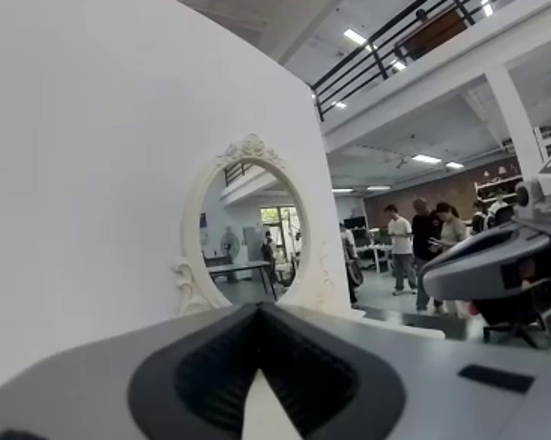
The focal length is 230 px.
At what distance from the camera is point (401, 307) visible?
335.0cm

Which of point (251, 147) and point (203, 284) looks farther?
point (251, 147)

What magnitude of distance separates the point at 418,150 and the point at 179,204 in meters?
5.247

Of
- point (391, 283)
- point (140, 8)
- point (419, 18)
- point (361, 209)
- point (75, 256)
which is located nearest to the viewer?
point (75, 256)

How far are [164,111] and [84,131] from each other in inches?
11.42

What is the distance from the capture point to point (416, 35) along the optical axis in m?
2.254

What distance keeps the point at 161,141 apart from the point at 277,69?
77.5 cm

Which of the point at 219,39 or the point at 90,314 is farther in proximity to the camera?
the point at 219,39

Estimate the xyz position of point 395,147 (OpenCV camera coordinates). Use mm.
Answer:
(2406, -1379, 4129)

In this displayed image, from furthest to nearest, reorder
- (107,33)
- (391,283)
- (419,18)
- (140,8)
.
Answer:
(391,283) > (419,18) > (140,8) > (107,33)

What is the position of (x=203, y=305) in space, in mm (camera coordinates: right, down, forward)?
(-228, 281, 696)

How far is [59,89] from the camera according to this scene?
1.635ft

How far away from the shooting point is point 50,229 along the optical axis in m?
0.487

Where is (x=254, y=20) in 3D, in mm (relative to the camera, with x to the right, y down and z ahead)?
(-378, -4414, 3908)

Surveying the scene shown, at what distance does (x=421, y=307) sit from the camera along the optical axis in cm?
299.5

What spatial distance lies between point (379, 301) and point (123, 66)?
4557 millimetres

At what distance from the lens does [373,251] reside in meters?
6.298

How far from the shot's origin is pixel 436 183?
569.5 cm

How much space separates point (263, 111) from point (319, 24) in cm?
411.0

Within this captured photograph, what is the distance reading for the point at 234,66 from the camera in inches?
36.06

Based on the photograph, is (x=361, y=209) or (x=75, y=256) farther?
(x=361, y=209)

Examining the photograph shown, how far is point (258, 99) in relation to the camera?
0.966 metres

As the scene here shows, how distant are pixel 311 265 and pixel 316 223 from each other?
0.182 meters
